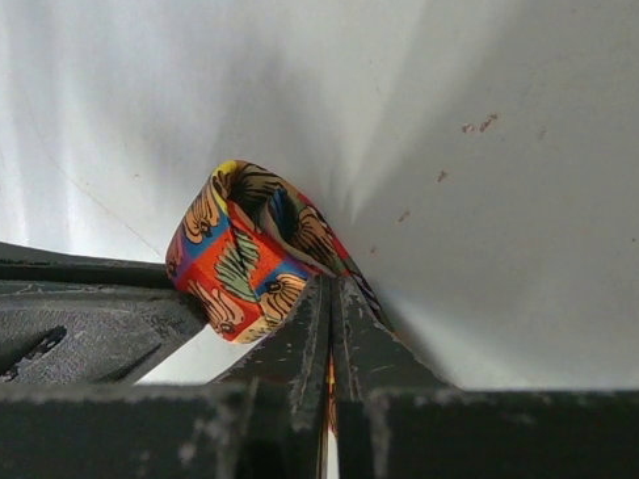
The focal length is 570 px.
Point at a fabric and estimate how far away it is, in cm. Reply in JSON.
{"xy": [256, 242], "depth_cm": 14.0}
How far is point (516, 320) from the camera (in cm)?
12.0
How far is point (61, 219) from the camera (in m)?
0.298
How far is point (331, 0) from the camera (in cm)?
13.3
